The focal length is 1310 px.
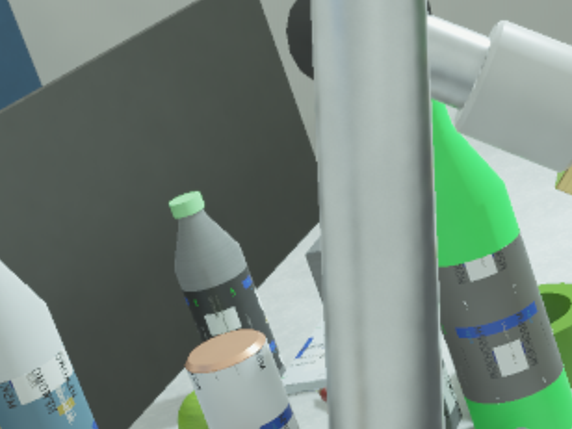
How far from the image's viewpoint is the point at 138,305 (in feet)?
5.563

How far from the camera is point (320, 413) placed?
3.740ft

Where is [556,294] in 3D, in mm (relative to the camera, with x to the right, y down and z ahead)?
(220, 65, 1089)

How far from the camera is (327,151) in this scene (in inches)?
19.07

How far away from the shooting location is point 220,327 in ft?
3.916

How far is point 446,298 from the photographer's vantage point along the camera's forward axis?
94.1 cm

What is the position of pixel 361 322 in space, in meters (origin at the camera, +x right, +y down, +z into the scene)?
(0.027, 0.039, 0.477)

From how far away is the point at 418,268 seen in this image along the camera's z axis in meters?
0.479

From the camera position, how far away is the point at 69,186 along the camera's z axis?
1.612 m

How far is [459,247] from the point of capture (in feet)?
3.019

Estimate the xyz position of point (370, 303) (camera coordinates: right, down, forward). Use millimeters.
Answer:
(30, 32, 475)

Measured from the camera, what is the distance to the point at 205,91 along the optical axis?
1949mm
